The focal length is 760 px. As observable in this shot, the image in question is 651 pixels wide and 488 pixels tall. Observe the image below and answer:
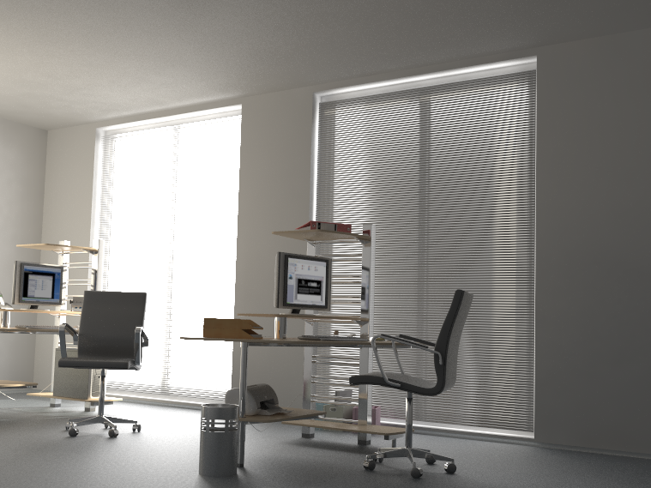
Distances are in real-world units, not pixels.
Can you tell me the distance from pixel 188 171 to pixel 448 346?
436 cm

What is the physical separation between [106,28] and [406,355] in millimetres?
3455

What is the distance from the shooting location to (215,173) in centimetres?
763

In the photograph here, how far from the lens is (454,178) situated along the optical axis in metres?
6.19

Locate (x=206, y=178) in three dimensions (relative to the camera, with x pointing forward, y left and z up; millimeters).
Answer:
(7683, 1207, 658)

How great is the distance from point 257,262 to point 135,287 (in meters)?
1.75

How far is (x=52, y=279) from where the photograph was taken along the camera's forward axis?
673 cm

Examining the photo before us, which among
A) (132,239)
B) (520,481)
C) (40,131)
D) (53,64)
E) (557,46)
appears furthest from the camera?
(40,131)

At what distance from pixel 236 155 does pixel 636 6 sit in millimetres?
3838

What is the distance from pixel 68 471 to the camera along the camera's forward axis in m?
4.01

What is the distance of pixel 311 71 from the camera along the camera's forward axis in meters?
6.54

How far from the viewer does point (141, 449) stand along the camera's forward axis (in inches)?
188

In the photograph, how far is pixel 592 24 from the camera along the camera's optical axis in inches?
214

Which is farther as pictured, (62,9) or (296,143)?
(296,143)

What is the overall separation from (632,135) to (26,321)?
6440mm

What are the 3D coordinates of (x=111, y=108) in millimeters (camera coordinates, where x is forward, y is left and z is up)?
(7780, 2199, 1388)

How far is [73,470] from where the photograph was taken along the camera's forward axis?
404cm

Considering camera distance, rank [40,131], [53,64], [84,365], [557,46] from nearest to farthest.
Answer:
[84,365]
[557,46]
[53,64]
[40,131]

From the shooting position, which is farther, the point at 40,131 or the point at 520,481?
the point at 40,131

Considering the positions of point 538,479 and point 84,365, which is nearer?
point 538,479

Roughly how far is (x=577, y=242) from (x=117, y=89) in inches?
171

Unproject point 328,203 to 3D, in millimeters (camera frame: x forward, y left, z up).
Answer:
(6768, -29, 356)

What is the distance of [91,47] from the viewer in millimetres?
6082
